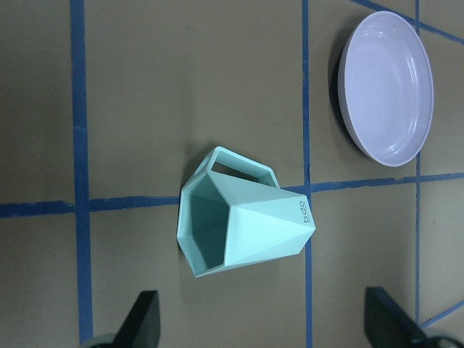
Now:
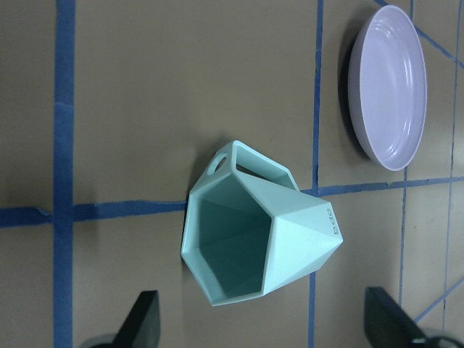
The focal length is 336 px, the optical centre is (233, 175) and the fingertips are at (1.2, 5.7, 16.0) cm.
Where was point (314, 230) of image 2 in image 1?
[279, 218]
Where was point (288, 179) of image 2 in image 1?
[270, 177]
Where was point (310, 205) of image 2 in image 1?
[278, 197]
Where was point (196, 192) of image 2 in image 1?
[186, 189]
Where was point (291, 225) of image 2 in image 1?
[251, 213]
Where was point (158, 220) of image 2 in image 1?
[156, 211]
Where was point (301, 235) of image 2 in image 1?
[264, 222]
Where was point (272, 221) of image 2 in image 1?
[230, 209]
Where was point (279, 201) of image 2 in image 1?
[244, 194]
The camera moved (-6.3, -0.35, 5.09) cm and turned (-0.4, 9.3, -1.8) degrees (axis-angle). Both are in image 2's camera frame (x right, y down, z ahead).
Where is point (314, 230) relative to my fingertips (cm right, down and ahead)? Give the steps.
Match in image 1: (279, 218)
Lens distortion: small
With the camera's turn undone = (279, 218) rotated by (0.4, -9.3, 1.8) degrees = (223, 216)
Shift in x = 223 - 314 = -91 px
Pixels from centre = 223 - 233 = -10 px
Depth = (focal length * move right - pixels from centre * move ahead) / shift = (336 * (-6.3) - (-10) * 5.09) / (-91) = (-2116.8 - (-50.9)) / (-91) = -2065.9 / (-91) = 22.7 cm
Right of the camera = (x - centre x) * depth / focal length = (314 - 233) * 22.7 / 336 = 5.5 cm
Down from the camera = (y - centre y) * depth / focal length = (230 - 175) * 22.7 / 336 = 3.7 cm
From the fingertips = (right, down, depth) - fingertips = (5.5, 3.7, 22.7) - (1.2, 5.7, 16.0) = (4.3, -2.0, 6.7) cm
Would the fingertips close on that exact spot? no
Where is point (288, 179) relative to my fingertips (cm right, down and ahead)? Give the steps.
Match in image 1: (270, 177)
Lens distortion: small
With the camera's turn undone = (270, 177) rotated by (0.4, -9.3, 1.8) degrees = (215, 175)
Shift in x = 215 - 288 = -73 px
Pixels from centre = 215 - 233 = -18 px
Depth = (focal length * move right - pixels from centre * move ahead) / shift = (336 * (-6.3) - (-18) * 5.09) / (-73) = (-2116.8 - (-91.62)) / (-73) = -2025.18 / (-73) = 27.7 cm
Right of the camera = (x - centre x) * depth / focal length = (288 - 233) * 27.7 / 336 = 4.5 cm
Down from the camera = (y - centre y) * depth / focal length = (179 - 175) * 27.7 / 336 = 0.3 cm
From the fingertips = (right, down, depth) - fingertips = (4.5, 0.3, 27.7) - (1.2, 5.7, 16.0) = (3.3, -5.4, 11.7) cm
Would the fingertips close on that exact spot? no
